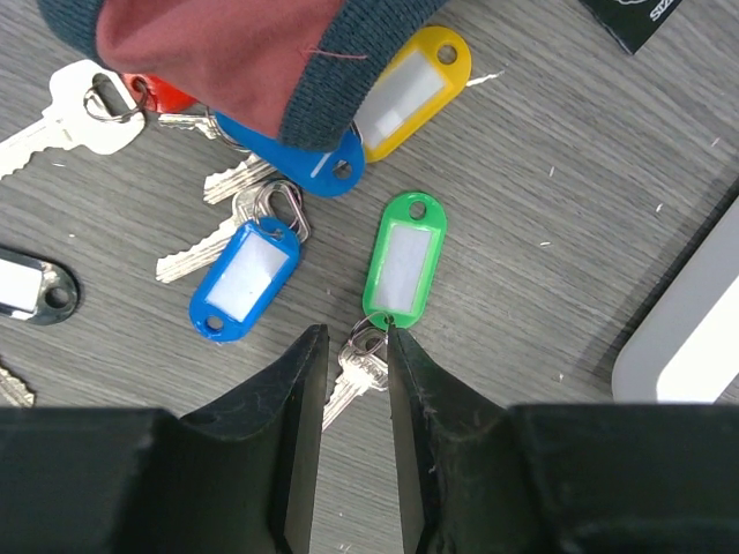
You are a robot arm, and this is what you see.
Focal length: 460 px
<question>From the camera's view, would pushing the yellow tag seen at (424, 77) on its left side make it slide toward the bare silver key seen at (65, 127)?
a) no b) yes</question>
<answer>a) no</answer>
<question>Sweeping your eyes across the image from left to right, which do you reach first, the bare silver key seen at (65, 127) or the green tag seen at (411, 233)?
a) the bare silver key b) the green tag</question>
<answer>a) the bare silver key</answer>
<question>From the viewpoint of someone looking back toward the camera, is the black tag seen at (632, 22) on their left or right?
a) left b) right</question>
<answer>a) left</answer>
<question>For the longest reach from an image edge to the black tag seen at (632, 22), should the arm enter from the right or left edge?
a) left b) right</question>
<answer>a) left</answer>
